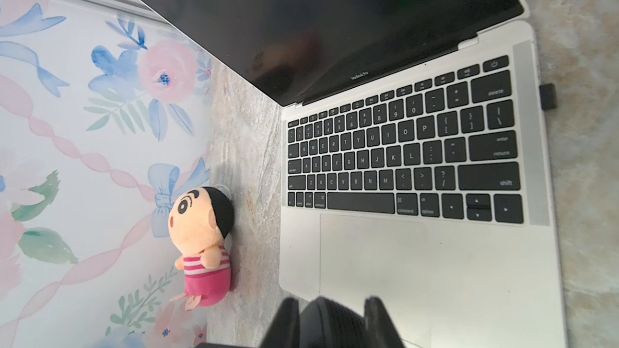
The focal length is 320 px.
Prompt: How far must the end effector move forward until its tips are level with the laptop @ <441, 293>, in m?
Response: 0.103 metres

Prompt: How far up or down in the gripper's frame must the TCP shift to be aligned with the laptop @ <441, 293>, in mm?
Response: down 120 millimetres

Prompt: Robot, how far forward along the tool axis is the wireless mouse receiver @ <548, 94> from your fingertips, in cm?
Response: 12.8 centimetres

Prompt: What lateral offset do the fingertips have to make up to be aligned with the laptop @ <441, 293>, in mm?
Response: right 79 millimetres

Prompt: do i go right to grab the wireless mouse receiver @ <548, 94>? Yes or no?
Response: yes

